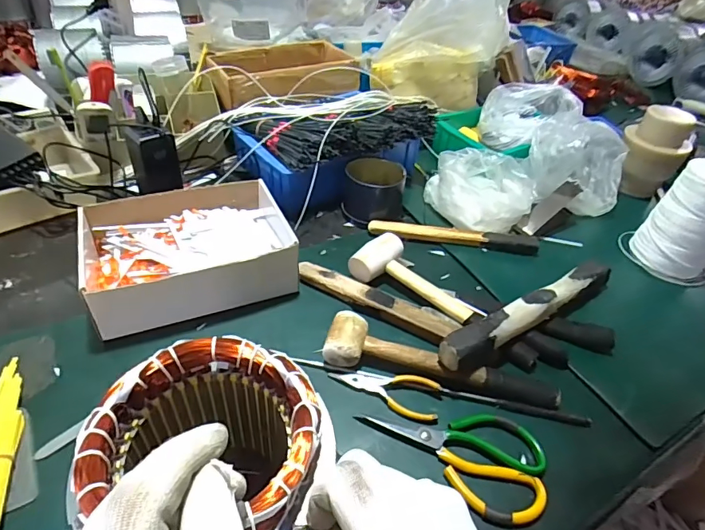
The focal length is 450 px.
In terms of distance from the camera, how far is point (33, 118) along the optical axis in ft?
2.693

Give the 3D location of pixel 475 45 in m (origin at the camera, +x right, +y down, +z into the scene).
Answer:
(0.256, -0.455, 0.937)

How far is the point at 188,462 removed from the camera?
181mm

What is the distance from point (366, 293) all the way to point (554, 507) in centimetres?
30.2

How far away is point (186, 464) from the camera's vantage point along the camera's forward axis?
7.09 inches

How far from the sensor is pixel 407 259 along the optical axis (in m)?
0.664

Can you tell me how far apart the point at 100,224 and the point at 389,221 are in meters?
0.411

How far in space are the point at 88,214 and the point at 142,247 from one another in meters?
0.090

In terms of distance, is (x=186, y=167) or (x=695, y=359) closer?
(x=695, y=359)

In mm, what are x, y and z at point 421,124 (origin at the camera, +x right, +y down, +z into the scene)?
(116, -235, 758)

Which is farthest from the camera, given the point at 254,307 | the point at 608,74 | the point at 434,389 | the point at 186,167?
the point at 608,74

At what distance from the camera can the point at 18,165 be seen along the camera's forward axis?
0.641m

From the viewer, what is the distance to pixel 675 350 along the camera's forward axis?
613 millimetres

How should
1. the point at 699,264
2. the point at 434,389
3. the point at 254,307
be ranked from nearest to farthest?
the point at 434,389
the point at 254,307
the point at 699,264

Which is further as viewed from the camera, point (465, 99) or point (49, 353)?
point (465, 99)

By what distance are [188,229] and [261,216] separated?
0.104 metres

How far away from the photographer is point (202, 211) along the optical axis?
64.7 cm

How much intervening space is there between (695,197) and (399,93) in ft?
1.785

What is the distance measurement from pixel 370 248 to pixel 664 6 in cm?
219.5

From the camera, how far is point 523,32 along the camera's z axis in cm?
155.1

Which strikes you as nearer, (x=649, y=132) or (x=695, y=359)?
(x=695, y=359)

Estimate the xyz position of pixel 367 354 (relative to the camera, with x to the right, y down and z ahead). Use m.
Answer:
(0.017, 0.102, 0.514)

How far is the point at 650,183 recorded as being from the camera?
2.896ft
